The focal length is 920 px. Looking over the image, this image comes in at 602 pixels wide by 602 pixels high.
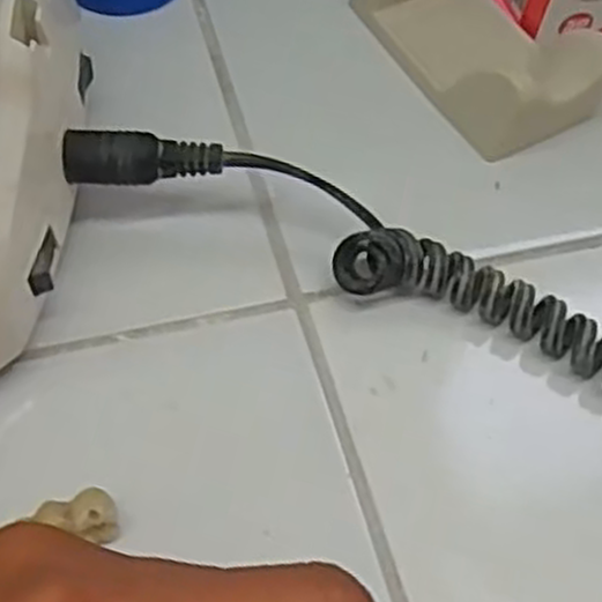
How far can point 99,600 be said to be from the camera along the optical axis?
0.150 meters

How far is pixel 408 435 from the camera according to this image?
0.260 m

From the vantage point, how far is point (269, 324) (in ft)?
0.897

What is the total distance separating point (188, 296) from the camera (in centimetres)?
27.5

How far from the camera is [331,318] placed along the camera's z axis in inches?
10.89

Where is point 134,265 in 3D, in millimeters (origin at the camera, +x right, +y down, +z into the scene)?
(-50, -11, 277)

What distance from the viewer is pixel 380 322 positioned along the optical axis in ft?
0.909

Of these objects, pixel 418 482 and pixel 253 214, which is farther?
pixel 253 214

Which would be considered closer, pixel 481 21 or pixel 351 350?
pixel 351 350

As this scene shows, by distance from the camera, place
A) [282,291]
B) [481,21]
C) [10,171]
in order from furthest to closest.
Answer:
[481,21] > [282,291] > [10,171]

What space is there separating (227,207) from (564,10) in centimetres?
14.3

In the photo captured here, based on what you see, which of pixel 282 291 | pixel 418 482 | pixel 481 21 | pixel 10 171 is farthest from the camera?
pixel 481 21

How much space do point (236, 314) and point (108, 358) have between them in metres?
0.039

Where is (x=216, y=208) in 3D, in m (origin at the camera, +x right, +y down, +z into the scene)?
(-0.027, -0.030, 0.294)

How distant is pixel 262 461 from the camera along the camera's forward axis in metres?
0.253

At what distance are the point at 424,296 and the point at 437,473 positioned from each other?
5.4 cm

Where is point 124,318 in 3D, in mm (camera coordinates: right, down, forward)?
(-52, 5, 269)

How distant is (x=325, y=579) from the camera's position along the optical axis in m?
0.171

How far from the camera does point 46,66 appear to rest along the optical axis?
0.247 metres

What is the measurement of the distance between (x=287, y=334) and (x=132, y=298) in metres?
0.047

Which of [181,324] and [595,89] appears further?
[595,89]
